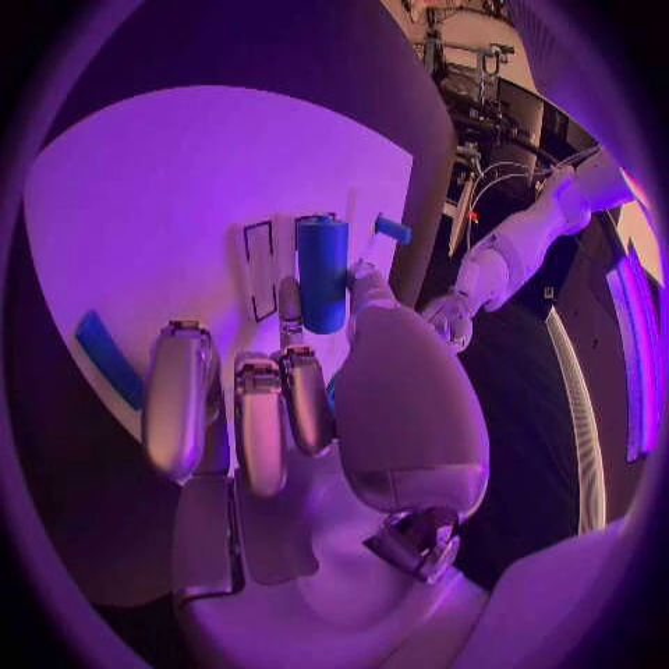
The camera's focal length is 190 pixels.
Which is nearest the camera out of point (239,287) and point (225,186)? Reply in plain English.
Point (225,186) sits closer.
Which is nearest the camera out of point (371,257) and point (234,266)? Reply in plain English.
Point (234,266) sits closer.
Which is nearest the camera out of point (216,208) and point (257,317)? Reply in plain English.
Point (216,208) sits closer.
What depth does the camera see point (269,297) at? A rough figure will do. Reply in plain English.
Estimated at 13 cm.
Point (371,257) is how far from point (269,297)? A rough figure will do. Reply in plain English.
Roughly 16 cm.
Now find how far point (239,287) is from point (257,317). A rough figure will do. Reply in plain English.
About 2 cm.
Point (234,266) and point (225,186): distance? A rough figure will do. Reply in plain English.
It's about 4 cm.
